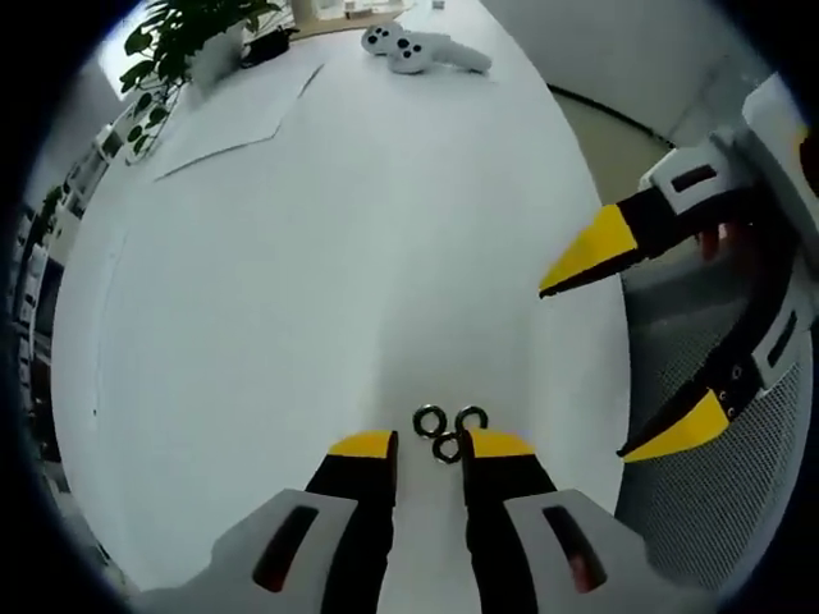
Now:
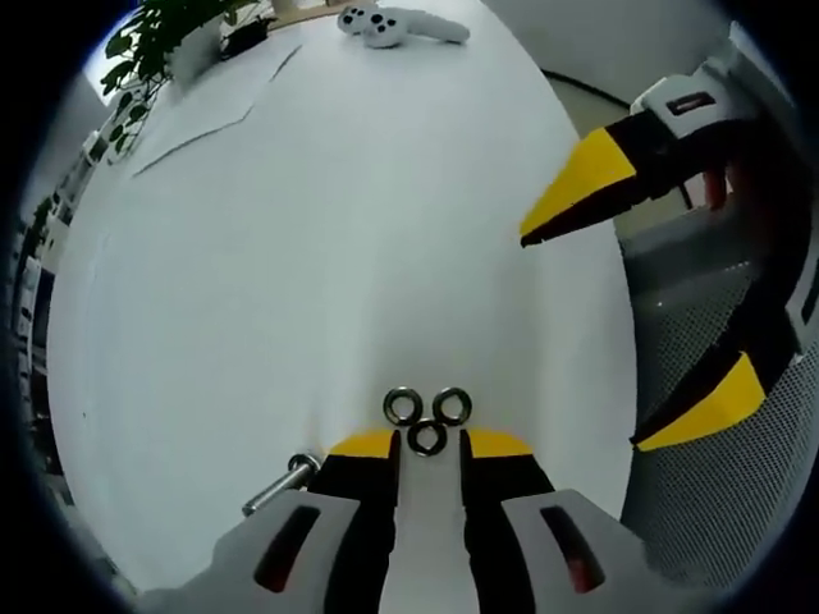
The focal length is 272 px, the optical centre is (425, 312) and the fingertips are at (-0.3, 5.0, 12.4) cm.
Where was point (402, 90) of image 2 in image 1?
[426, 120]
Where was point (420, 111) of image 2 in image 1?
[445, 146]
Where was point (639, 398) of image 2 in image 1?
[631, 415]
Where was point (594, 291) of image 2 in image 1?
[596, 323]
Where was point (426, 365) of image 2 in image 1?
[435, 380]
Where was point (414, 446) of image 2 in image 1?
[437, 455]
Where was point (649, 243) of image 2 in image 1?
[649, 280]
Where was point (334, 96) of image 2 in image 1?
[359, 121]
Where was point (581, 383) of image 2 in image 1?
[580, 401]
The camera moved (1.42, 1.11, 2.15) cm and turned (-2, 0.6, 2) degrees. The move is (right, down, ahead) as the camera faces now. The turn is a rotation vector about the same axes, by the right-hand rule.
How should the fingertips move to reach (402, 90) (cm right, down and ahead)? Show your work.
Same point in image 1: (426, 120)
Lens distortion: too large to triangulate
Depth by eye: about 18.2 cm
Right of the camera: about -2.0 cm
Down from the camera: about -19.8 cm
From the fingertips = (right, down, depth) - fingertips = (-2.0, -19.8, 18.2) - (-0.3, 5.0, 12.4) = (-1.7, -24.8, 5.8) cm
Is that point where the fingertips would close? no
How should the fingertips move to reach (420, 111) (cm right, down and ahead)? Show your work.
Same point in image 1: (445, 146)
Lens distortion: too large to triangulate
Depth by eye: about 17.4 cm
Right of the camera: about -0.4 cm
Down from the camera: about -16.0 cm
From the fingertips = (right, down, depth) - fingertips = (-0.4, -16.0, 17.4) - (-0.3, 5.0, 12.4) = (-0.1, -21.0, 5.0) cm
Is that point where the fingertips would close? no
